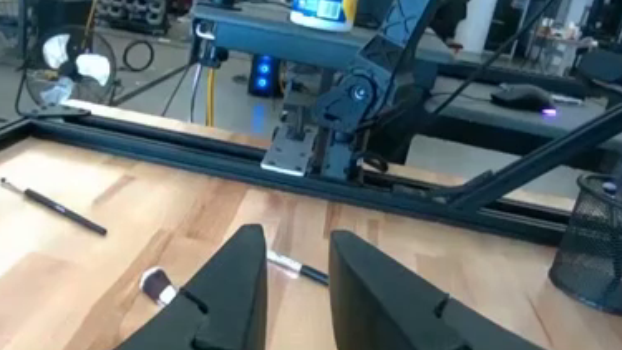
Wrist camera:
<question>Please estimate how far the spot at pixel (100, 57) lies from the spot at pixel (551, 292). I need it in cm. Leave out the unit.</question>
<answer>301.3</answer>
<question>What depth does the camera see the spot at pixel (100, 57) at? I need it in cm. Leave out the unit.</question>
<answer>302.4</answer>
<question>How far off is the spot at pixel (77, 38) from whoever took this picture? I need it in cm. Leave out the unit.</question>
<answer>313.3</answer>
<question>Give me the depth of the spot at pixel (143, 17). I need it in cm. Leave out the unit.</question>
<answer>458.5</answer>
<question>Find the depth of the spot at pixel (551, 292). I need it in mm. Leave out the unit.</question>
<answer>508</answer>
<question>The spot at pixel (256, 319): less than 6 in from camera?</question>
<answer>Yes.</answer>
